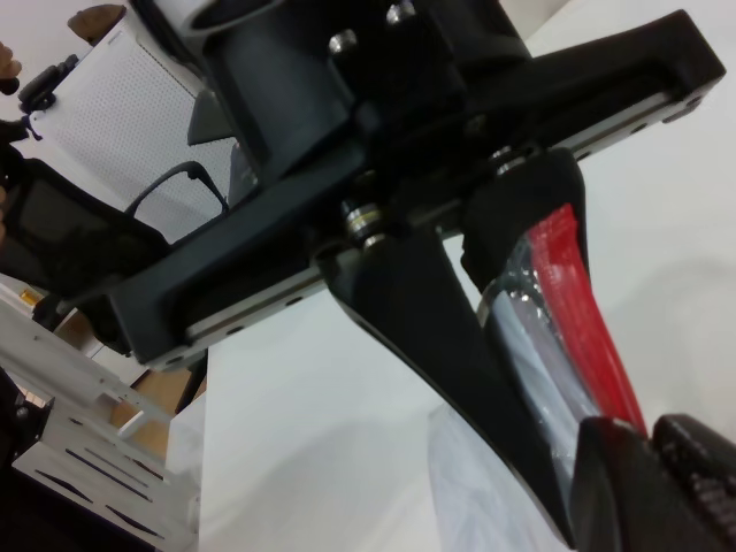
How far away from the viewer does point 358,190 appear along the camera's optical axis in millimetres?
136

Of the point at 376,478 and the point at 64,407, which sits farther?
the point at 64,407

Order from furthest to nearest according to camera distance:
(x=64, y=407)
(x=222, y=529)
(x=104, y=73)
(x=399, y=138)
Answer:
(x=104, y=73)
(x=64, y=407)
(x=222, y=529)
(x=399, y=138)

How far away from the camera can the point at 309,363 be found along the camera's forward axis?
1.612 ft

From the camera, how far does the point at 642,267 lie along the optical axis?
0.334 m

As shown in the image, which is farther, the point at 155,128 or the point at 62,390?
the point at 155,128

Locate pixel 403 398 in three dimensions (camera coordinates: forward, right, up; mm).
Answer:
(397, 24, -66)

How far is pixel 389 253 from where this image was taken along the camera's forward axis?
0.446 ft

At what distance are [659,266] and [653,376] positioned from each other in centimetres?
6.1

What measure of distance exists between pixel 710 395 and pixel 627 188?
0.461 ft

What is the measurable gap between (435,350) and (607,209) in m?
0.277

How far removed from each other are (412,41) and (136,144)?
1728mm

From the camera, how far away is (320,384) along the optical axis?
1.531 ft

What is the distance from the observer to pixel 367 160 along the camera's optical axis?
13.1cm

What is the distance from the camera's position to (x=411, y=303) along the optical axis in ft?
0.435

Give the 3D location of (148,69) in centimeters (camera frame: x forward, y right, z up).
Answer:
(163.8, -49.4, 49.4)

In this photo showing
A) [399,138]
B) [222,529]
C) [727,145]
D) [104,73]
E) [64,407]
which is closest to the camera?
[399,138]

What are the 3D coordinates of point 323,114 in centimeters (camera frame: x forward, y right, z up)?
(13.1, -0.7, 3.1)

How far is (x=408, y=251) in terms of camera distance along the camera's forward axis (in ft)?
0.446

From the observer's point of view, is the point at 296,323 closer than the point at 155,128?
Yes

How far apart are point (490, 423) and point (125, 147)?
1.758m

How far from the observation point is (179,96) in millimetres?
1676

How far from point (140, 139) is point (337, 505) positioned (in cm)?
151.8
